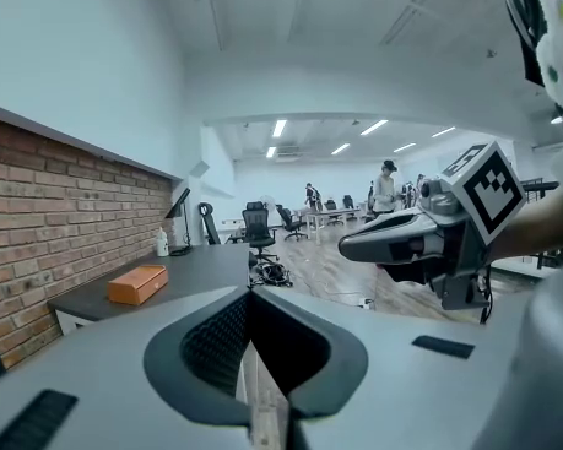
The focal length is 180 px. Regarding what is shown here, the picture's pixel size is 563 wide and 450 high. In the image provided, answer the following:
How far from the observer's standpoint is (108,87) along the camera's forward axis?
0.570 meters

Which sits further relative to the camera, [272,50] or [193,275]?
[272,50]

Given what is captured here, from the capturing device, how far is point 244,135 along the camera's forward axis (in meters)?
4.273

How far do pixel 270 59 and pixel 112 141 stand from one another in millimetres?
2246

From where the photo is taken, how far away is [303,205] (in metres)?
5.353

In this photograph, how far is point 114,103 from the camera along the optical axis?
2.131ft

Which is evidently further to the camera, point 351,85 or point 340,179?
point 340,179

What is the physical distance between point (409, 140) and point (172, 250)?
6570 millimetres

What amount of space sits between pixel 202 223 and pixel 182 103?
1.530 metres

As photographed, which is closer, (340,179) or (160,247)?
(160,247)

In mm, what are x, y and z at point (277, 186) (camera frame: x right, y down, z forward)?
(-93, -1073, 5191)

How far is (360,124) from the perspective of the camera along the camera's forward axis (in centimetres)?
432.3

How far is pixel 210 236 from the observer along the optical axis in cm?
204.4

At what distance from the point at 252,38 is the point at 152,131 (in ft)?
6.759

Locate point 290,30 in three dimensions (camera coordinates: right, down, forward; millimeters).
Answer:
(209, -2531, 1671)

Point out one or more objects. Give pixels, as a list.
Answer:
- person (389,183)

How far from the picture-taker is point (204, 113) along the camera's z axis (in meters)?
1.817

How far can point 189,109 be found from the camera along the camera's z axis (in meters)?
1.771
